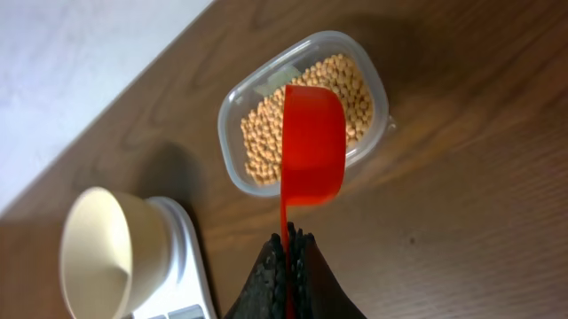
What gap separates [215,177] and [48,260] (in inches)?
21.20

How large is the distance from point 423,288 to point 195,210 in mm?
293

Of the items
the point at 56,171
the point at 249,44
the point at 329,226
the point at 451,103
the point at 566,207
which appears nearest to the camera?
the point at 566,207

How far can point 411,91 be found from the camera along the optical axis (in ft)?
0.885

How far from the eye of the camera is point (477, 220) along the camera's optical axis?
0.231m

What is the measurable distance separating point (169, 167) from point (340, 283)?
1.000 ft

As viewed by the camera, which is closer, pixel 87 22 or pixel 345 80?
pixel 345 80

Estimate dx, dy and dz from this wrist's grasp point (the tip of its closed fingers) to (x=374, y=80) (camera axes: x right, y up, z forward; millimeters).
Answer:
(72, 96, 128)

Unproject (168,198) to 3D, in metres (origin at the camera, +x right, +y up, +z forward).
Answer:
(-0.173, -0.061, 0.440)

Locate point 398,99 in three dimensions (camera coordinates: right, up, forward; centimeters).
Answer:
(11.2, 5.6, 27.5)

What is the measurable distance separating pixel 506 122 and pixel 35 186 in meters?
0.954

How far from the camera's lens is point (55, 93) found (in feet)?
1.623

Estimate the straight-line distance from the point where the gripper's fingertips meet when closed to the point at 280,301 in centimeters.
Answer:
3.0

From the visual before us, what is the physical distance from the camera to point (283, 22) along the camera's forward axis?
0.360m

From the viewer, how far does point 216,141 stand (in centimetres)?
39.9

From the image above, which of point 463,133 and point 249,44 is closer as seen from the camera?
point 463,133

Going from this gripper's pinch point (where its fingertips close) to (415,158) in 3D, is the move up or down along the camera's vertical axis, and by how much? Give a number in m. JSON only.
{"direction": "up", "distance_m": 0.035}

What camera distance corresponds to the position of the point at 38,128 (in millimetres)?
561

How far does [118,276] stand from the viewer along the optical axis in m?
0.410

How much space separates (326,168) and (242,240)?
27.8 centimetres

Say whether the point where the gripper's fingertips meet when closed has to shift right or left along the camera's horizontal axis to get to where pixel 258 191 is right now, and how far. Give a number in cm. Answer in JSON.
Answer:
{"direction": "left", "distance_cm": 2.1}

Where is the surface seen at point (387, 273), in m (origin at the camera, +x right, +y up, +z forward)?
(0.097, -0.106, 0.263)

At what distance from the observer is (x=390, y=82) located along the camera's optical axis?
28.1 cm

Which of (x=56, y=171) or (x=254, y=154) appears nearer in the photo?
(x=254, y=154)

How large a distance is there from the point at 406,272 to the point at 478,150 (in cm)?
12.1

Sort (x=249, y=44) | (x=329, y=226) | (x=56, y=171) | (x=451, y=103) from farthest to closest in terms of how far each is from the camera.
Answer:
(x=56, y=171) > (x=249, y=44) > (x=329, y=226) > (x=451, y=103)

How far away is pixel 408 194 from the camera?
0.261m
